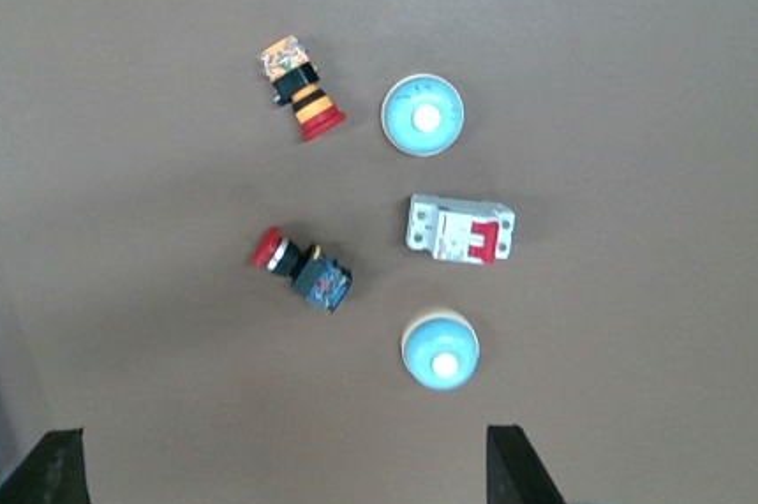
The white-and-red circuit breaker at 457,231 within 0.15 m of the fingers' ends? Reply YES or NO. NO
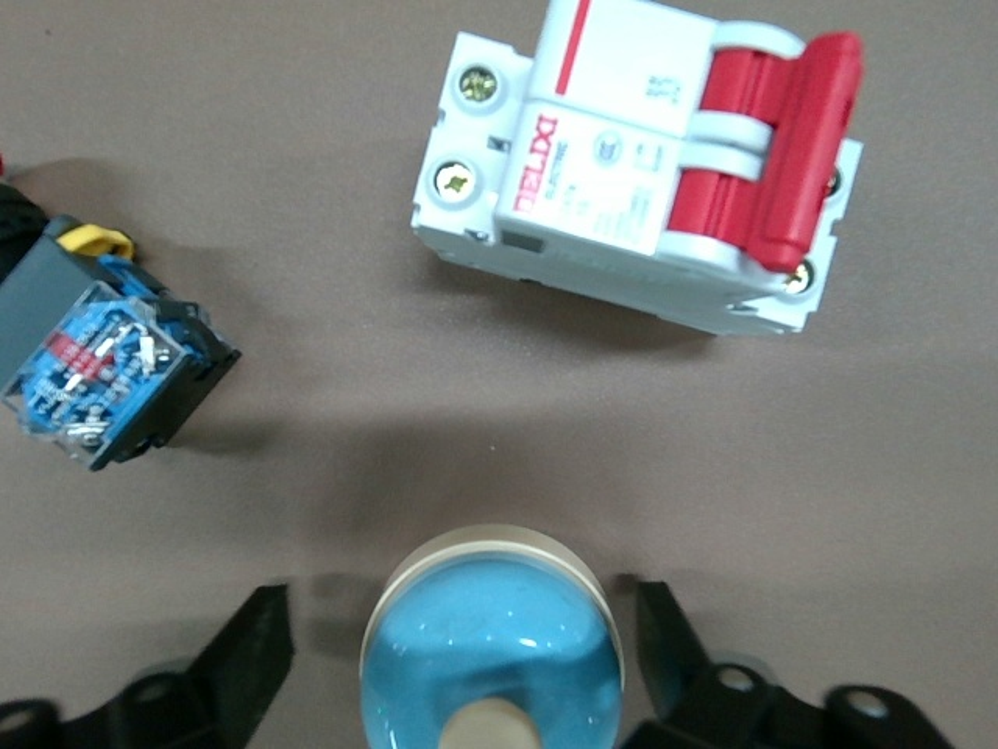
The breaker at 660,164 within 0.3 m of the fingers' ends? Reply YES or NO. YES
